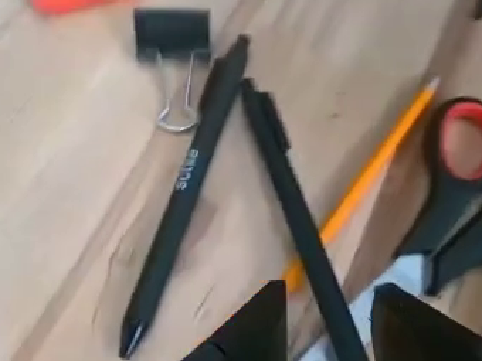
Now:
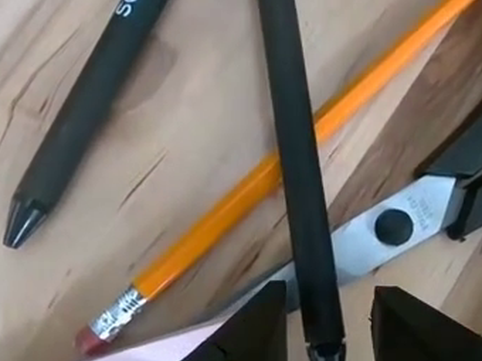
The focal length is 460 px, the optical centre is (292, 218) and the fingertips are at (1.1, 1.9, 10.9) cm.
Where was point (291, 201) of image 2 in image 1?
[314, 283]
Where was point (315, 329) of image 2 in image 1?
out of view
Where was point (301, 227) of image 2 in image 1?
[325, 300]
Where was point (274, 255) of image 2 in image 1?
[310, 331]
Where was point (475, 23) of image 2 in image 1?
[407, 151]
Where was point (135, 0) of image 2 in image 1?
[188, 178]
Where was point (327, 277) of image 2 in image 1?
[351, 331]
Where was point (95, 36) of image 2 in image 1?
[162, 205]
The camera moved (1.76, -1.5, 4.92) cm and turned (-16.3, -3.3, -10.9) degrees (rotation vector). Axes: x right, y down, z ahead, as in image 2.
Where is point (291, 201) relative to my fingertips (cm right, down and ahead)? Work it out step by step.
Match in image 1: (314, 283)
Lens distortion: small
Without the rotation = (314, 283) rotated by (16.3, 3.3, 10.9) degrees = (340, 158)
Disparity in x = 340 - 291 = 49 px
Pixels from centre = 340 - 292 = 48 px
Depth = (focal length · move right - pixels from centre · move ahead) / disparity = (460 · 1.76 - 48 · 4.92) / 49 = (809.6 - 236.16) / 49 = 573.44 / 49 = 11.7 cm
Right of the camera = (x - centre x) · depth / focal length = (291 - 292) · 11.7 / 460 = 0.0 cm
Down from the camera = (y - centre y) · depth / focal length = (201 - 218) · 11.7 / 460 = -0.4 cm
Offset = (right, down, depth) - fingertips = (0.0, -0.4, 11.7) - (1.1, 1.9, 10.9) = (-1.1, -2.3, 0.8) cm
Between the fingers? no
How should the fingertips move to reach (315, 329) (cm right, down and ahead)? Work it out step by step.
Match in image 1: out of view, so can't triangulate
Estimated depth ≈ 10.7 cm
Right of the camera = (x - centre x) · depth / focal length = (315 - 292) · 10.7 / 460 = 0.5 cm
Down from the camera = (y - centre y) · depth / focal length = (329 - 218) · 10.7 / 460 = 2.6 cm
Offset = (right, down, depth) - fingertips = (0.5, 2.6, 10.7) - (1.1, 1.9, 10.9) = (-0.6, 0.7, -0.2) cm
Between the fingers? yes
